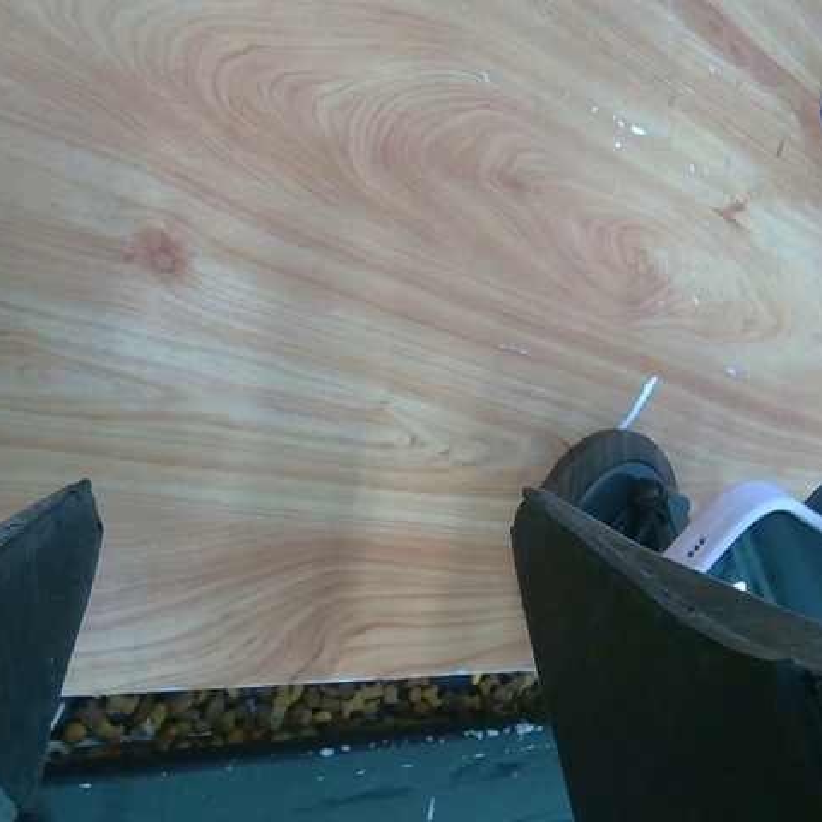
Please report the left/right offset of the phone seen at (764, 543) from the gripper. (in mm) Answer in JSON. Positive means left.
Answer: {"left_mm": -122}
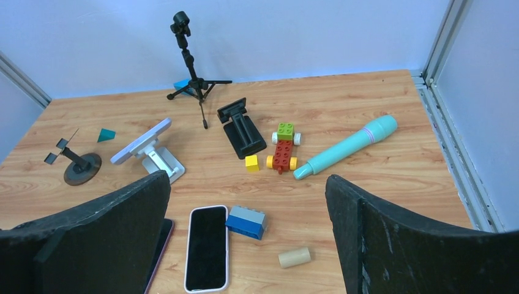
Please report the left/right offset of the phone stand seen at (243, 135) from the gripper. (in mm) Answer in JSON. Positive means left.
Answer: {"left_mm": 24}
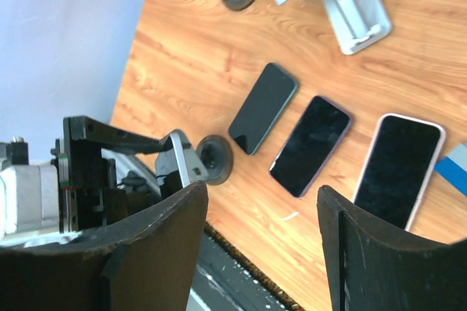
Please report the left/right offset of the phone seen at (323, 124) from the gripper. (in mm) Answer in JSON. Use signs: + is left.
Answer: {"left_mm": -79}
